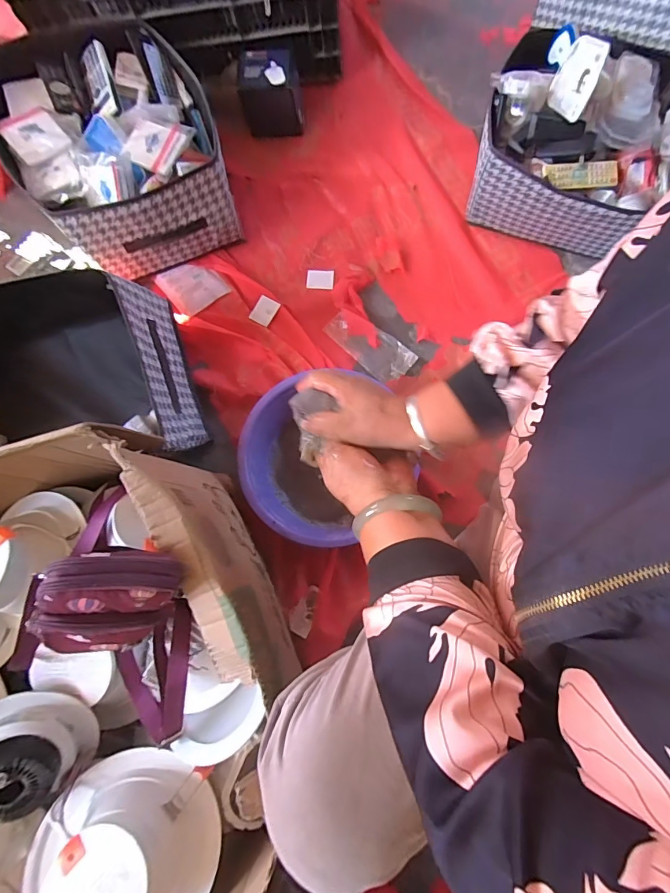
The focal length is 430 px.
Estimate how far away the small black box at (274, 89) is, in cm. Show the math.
Endpoints: (272, 49), (271, 139)
Physical span ≈ 19.8 cm
Span in pixels = √((272 − 271)² + (139 − 49)²) = 90 px
Depth = focal length × physical span / span in pixels = 430 × 19.8 / 90 = 94.6 cm
